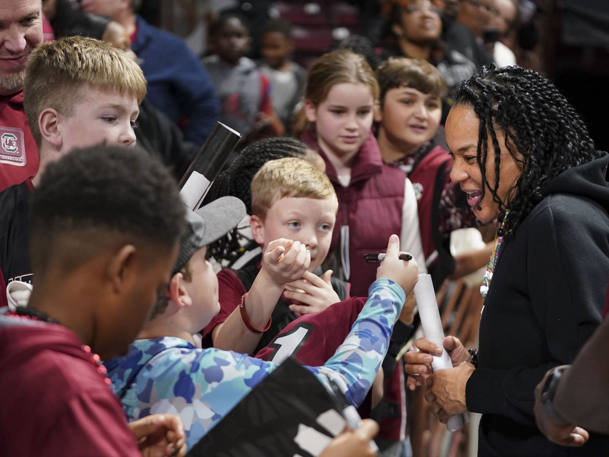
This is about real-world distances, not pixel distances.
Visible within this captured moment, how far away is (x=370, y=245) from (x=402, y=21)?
1906 millimetres

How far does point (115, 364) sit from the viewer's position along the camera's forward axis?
64.4 inches

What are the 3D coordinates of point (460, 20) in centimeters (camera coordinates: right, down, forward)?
(118, -158, 583)

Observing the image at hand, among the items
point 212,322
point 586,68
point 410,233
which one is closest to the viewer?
point 212,322

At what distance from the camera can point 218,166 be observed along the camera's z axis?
2.43 metres

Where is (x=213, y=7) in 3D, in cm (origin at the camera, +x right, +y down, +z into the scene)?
(-93, -226, 786)

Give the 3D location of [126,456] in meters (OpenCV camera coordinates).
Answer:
(-0.29, 0.37, 1.26)

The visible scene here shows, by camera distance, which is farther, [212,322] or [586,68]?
[586,68]

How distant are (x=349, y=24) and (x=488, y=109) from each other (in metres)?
6.54

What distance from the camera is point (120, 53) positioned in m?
2.29

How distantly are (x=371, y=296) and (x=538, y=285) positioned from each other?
0.41m

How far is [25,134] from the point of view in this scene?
105 inches

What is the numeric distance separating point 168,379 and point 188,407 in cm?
7

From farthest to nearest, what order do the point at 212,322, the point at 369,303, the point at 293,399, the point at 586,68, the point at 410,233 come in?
the point at 586,68 → the point at 410,233 → the point at 212,322 → the point at 369,303 → the point at 293,399

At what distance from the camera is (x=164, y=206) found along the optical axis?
1401 mm

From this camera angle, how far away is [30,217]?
1.44 m

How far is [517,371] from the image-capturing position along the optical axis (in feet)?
6.36

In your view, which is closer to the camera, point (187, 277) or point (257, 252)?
point (187, 277)

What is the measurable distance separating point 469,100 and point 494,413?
85cm

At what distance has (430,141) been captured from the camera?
368 cm

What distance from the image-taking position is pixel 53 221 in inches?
54.3

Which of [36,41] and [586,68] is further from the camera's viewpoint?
[586,68]

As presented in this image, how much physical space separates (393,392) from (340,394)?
174cm
